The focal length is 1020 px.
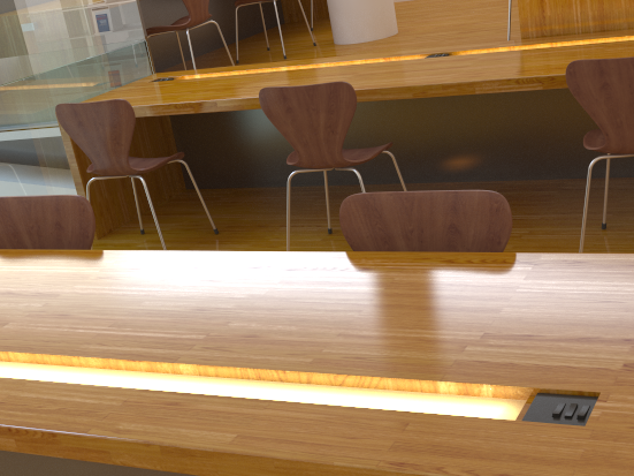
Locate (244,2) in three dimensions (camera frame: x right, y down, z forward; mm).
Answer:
(-465, -1511, 6634)

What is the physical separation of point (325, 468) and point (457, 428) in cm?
19

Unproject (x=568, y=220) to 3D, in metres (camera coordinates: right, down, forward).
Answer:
(0.96, -0.07, 3.85)

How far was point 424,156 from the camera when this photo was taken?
15.1 feet

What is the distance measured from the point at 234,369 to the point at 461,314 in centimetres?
40

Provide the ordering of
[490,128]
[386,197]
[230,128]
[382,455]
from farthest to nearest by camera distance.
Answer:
[230,128]
[490,128]
[386,197]
[382,455]

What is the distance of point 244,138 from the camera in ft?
16.5

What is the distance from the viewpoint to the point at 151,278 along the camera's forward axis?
2.20 metres

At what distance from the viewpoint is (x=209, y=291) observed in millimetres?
2062

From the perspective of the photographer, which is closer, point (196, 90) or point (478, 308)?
point (478, 308)

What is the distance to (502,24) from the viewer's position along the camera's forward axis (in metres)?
6.26

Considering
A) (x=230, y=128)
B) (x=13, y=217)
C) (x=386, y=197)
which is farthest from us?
(x=230, y=128)

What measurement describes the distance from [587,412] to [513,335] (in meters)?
0.27

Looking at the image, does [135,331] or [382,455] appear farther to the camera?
[135,331]

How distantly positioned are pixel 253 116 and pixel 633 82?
2260mm

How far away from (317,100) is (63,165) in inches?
63.5

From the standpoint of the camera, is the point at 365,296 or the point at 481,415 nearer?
the point at 481,415

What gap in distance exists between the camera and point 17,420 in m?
1.66

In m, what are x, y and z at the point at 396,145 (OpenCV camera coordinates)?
(0.36, -0.42, 4.66)

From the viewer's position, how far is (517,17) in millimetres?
6427

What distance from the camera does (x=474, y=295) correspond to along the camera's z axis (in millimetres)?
1798

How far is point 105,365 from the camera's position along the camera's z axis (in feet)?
6.03

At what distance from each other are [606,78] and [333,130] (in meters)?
0.98
